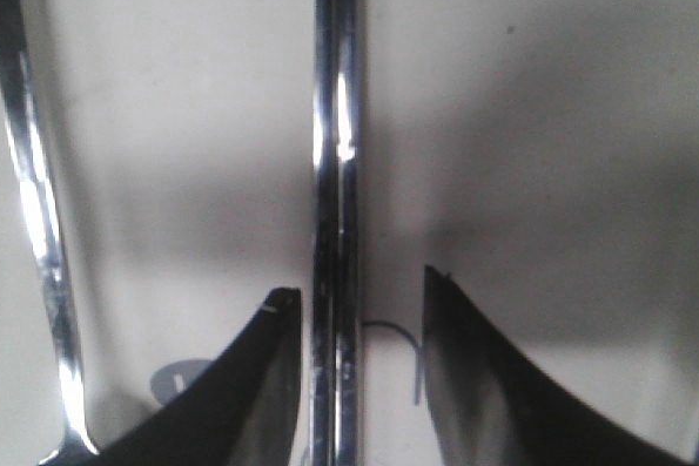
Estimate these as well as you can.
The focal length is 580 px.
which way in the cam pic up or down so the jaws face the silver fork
Shift down.

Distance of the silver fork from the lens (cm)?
It's about 14.8 cm away.

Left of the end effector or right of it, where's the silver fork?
Left.

